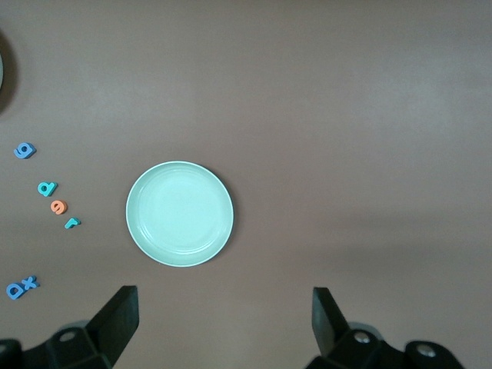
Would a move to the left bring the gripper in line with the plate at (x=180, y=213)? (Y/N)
Y.

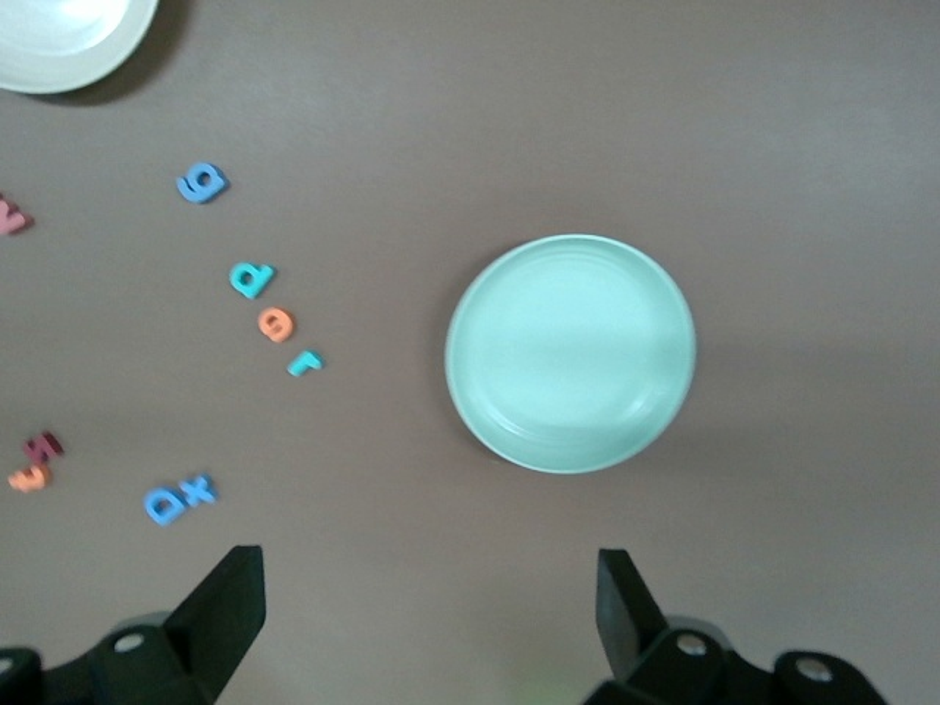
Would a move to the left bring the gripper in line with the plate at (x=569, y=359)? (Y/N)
N.

